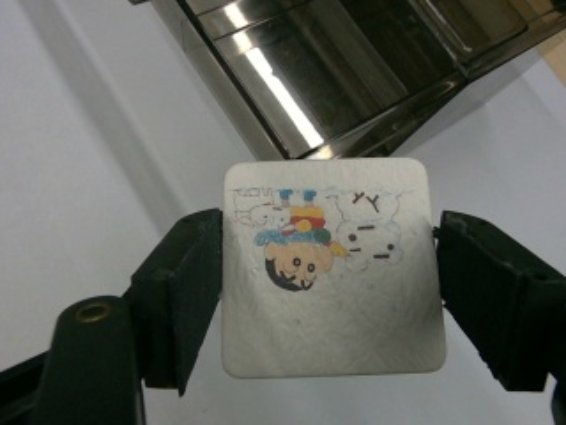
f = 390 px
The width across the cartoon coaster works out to 2.0 in.
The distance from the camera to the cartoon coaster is 3.5 in.
